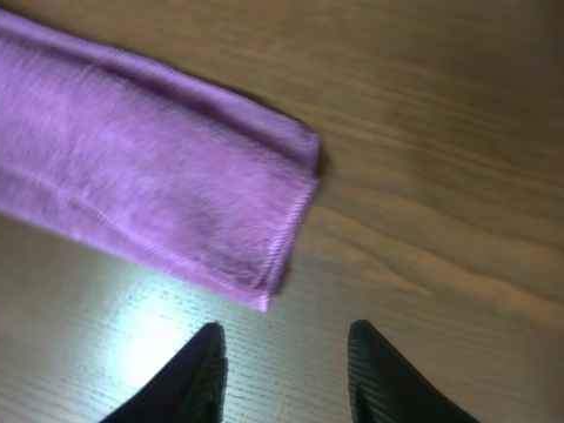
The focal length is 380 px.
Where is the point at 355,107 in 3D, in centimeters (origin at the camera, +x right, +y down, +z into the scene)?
(4.4, -6.2, 22.8)

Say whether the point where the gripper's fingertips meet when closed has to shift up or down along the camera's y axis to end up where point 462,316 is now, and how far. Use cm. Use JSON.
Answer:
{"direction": "down", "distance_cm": 2.9}

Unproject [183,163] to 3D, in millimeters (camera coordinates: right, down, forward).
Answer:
(-61, -29, 236)

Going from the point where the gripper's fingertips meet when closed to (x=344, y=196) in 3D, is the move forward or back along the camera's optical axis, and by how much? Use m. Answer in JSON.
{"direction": "forward", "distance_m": 0.136}

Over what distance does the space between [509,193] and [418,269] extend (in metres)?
0.07

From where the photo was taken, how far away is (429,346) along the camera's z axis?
231mm

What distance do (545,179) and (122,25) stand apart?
274 mm

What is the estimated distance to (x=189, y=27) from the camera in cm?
23.5

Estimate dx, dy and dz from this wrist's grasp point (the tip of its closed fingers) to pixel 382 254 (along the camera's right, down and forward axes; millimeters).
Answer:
(61, -8, 136)

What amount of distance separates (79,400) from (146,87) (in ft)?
0.69

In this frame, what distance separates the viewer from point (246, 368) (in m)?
0.24

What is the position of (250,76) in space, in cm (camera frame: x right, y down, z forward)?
(-1.9, -8.2, 23.3)

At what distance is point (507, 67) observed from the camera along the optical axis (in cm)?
22.0

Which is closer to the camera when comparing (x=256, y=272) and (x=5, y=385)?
(x=256, y=272)

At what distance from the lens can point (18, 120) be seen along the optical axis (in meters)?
0.25

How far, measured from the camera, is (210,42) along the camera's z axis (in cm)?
23.4

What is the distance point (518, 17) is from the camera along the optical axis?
0.22 meters

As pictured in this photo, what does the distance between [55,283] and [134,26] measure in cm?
17.4

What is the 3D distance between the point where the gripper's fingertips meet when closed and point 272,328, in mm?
149

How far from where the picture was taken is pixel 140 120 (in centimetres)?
23.8

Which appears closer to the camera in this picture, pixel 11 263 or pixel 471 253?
pixel 471 253

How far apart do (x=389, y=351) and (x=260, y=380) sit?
0.19m

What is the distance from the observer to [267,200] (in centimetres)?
23.2
